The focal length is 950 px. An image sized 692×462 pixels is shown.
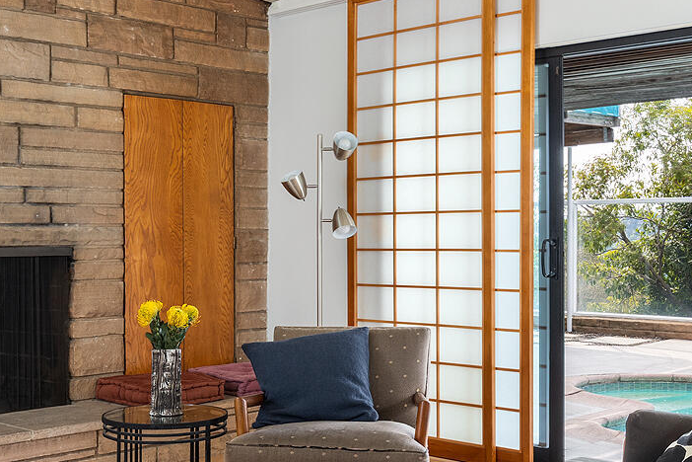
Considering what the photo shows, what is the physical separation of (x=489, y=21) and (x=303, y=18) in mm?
1387

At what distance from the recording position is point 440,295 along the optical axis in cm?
509

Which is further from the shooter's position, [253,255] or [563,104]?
[253,255]

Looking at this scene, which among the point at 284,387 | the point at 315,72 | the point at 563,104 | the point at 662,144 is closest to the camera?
the point at 284,387

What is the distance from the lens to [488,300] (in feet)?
15.8

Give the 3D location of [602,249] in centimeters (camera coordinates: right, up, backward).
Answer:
(254, -18, -942)

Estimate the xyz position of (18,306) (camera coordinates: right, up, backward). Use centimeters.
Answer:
(-166, -38, -479)

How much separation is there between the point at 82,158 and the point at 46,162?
8.2 inches

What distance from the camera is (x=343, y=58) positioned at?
557cm

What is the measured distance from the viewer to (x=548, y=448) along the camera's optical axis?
4.69m

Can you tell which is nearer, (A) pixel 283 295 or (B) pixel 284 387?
(B) pixel 284 387

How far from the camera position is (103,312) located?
5053mm

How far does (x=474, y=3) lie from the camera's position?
16.2 ft

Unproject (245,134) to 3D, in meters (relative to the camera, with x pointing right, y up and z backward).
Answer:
(-0.61, 0.59, -5.83)

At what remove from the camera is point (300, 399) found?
370 cm

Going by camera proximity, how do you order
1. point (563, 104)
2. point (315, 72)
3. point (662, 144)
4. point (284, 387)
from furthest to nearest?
point (662, 144), point (315, 72), point (563, 104), point (284, 387)

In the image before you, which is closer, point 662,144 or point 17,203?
point 17,203

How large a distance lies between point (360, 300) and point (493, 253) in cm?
96

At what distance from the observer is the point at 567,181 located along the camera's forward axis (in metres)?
9.62

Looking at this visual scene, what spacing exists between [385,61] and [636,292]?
490 centimetres

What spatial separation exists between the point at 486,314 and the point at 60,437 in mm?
2164

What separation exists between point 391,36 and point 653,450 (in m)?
3.23

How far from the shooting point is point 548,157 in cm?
468
